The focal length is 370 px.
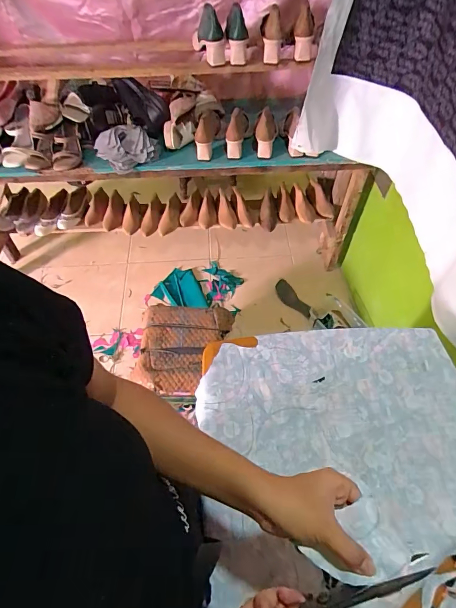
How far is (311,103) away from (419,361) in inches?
34.51

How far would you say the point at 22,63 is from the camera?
1.284 metres

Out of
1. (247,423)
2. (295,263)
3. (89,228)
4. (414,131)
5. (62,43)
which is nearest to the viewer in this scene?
(247,423)

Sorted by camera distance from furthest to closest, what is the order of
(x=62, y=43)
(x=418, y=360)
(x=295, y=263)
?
(x=295, y=263), (x=62, y=43), (x=418, y=360)

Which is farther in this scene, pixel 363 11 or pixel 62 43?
pixel 62 43

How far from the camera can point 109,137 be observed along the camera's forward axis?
123.9cm

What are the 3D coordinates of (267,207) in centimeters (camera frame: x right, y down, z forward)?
(18.9, -45.7, 173.0)

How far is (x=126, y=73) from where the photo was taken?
112.7cm

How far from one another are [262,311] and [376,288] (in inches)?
23.89

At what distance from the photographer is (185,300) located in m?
1.710

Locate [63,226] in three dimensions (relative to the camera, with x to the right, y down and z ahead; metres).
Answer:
(-0.727, -0.342, 1.620)

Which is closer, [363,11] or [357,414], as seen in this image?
[357,414]

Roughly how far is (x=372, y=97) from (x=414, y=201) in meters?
0.353

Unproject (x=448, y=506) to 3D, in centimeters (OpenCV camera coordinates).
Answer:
(32.7, 30.1, 54.3)

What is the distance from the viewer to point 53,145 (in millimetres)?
1277

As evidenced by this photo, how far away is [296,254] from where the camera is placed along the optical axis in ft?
6.189

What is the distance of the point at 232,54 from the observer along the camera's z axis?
3.720 ft

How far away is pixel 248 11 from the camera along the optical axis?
1339 millimetres

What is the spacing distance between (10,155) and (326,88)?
1.070 metres

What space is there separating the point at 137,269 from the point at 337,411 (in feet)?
4.635

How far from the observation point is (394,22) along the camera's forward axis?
1.049 meters

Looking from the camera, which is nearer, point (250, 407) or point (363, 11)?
point (250, 407)

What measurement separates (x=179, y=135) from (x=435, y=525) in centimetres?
125.2
